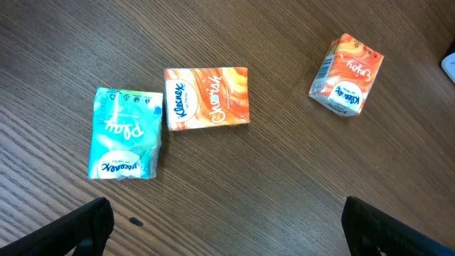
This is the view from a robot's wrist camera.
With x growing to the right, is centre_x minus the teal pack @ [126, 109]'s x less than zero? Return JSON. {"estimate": "no"}
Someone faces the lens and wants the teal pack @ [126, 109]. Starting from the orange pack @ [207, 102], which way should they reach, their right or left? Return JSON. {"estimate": "right"}
